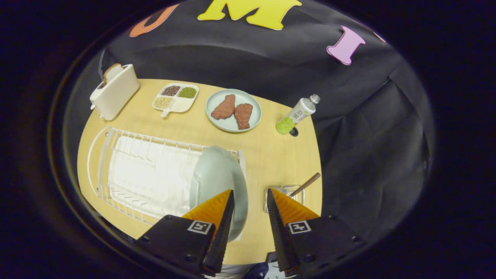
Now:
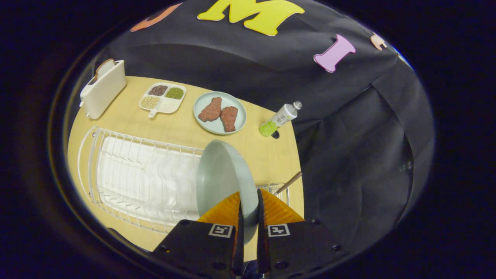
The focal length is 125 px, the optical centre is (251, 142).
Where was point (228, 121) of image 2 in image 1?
[242, 119]
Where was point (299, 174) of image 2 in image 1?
[317, 175]
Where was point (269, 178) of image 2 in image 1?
[286, 179]
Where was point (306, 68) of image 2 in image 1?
[321, 61]
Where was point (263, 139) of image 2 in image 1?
[280, 137]
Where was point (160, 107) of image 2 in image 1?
[173, 107]
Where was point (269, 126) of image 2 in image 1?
[286, 122]
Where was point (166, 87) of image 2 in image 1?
[179, 87]
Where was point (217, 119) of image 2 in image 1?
[231, 117]
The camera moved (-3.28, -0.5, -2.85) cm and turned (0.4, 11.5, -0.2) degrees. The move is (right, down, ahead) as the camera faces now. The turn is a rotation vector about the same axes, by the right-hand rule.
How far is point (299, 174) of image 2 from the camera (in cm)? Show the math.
Match in image 1: (317, 175)
Lens distortion: too large to triangulate
Depth by eye ≈ 32.0 cm
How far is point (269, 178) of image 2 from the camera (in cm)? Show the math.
Match in image 1: (286, 179)
Lens distortion: too large to triangulate
Depth by eye ≈ 44.3 cm
